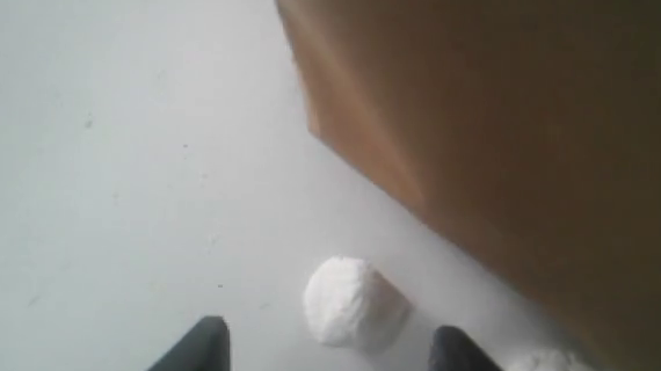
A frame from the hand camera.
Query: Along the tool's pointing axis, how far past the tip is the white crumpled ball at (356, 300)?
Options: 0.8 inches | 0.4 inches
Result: 0.4 inches
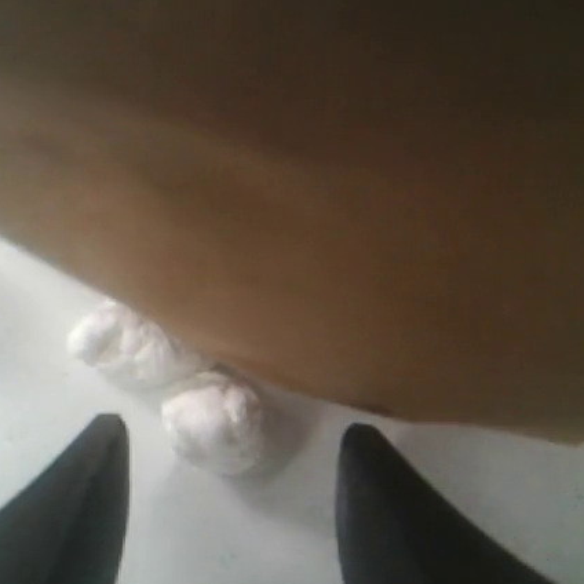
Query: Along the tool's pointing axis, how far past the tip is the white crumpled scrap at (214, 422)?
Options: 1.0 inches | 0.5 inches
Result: 0.5 inches
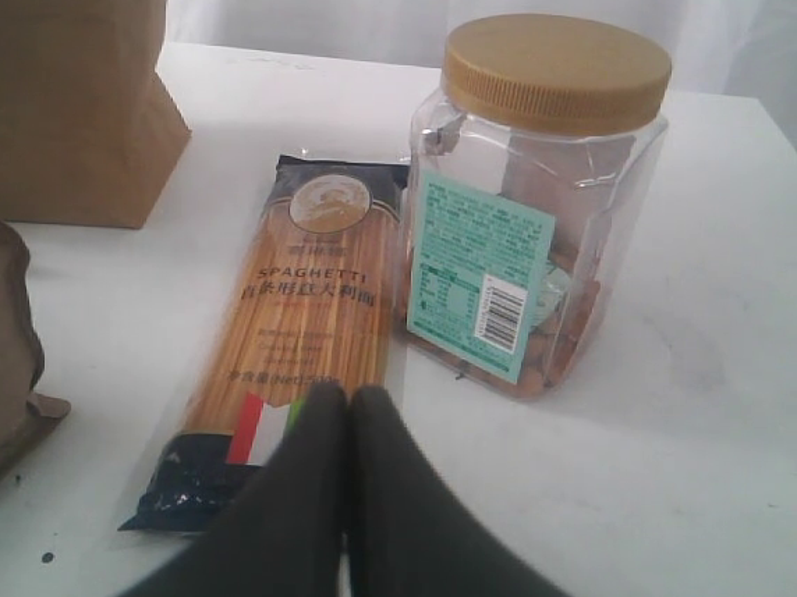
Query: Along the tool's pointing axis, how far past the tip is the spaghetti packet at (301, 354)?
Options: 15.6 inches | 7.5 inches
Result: 7.5 inches
